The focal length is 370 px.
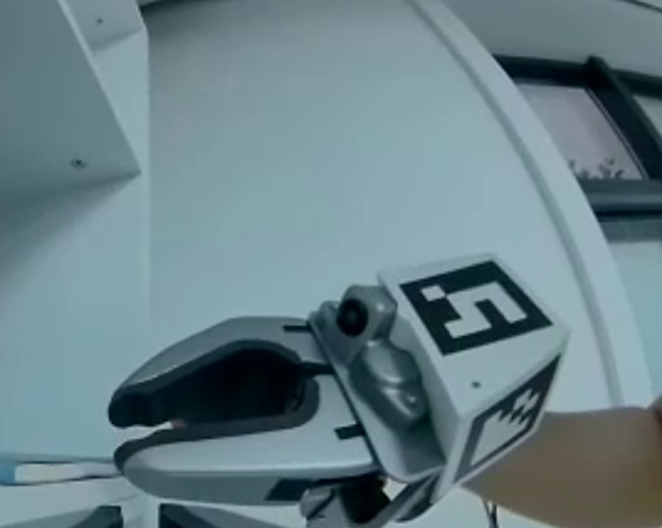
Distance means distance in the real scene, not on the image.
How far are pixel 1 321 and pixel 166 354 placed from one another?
23.7 centimetres

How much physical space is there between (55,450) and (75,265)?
0.569 ft

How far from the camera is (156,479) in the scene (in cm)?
11.9

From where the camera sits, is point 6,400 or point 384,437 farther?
point 6,400

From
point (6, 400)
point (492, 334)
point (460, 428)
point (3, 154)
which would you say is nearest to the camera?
point (460, 428)

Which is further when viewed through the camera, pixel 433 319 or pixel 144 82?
pixel 144 82

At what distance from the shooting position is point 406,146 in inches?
33.79

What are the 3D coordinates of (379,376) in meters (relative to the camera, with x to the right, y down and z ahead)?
(0.023, 0.048, 0.171)

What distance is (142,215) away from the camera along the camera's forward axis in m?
0.33

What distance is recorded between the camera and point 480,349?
16.9 centimetres

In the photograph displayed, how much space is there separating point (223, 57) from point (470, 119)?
634 millimetres

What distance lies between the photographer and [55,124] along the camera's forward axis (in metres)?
0.26

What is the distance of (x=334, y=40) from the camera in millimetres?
1049

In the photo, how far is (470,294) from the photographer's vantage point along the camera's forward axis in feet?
0.64

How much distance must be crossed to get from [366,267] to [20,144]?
562mm

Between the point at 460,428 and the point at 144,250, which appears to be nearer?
the point at 460,428

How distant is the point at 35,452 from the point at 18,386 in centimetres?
6.4

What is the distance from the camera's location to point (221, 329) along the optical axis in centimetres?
18.9

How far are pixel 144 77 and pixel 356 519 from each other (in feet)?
1.74

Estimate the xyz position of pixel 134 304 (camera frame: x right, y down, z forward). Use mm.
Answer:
(-160, 32, 283)

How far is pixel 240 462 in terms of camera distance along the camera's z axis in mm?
132

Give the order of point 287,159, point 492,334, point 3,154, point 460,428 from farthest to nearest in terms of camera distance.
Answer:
point 287,159
point 3,154
point 492,334
point 460,428

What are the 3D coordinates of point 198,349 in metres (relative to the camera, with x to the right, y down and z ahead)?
(-0.061, 0.041, 0.172)
